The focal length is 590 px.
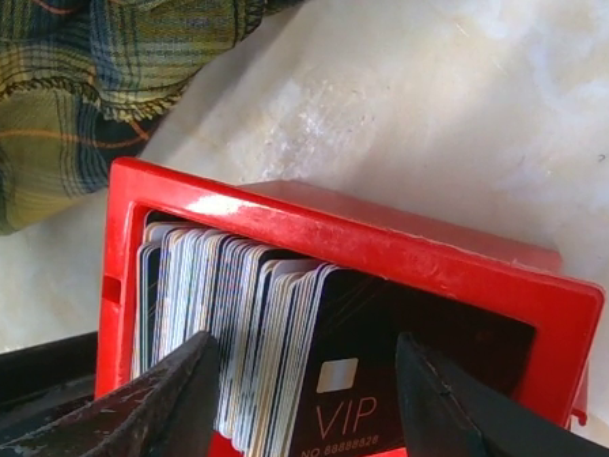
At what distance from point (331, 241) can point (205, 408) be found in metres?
0.046

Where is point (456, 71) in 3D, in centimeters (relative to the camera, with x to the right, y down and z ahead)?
(4.8, -5.0, 18.7)

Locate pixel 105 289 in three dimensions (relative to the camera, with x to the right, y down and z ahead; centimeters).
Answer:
(-5.4, 1.7, 16.1)

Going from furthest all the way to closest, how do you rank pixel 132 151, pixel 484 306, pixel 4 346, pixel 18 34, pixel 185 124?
pixel 4 346
pixel 185 124
pixel 132 151
pixel 18 34
pixel 484 306

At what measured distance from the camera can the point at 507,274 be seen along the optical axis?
4.46 inches

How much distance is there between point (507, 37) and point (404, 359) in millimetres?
106

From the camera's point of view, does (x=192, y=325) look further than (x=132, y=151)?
No

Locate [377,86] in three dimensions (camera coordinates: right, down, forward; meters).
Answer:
(0.025, -0.047, 0.199)

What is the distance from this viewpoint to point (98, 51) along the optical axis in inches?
7.32

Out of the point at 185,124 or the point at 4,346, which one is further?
the point at 4,346

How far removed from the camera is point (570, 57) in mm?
172

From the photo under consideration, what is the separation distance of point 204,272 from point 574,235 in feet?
0.370

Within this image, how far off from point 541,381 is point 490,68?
10.5 cm

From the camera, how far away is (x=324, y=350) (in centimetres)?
13.5

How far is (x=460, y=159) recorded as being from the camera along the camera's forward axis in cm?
19.0

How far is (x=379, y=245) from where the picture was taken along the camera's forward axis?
12.4 centimetres

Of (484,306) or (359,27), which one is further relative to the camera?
(359,27)

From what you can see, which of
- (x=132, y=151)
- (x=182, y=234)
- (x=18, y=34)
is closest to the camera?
(x=182, y=234)

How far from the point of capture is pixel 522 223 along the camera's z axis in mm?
184

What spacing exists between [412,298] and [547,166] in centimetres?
7.5

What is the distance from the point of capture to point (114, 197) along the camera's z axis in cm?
15.3

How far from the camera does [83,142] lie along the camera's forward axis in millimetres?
218
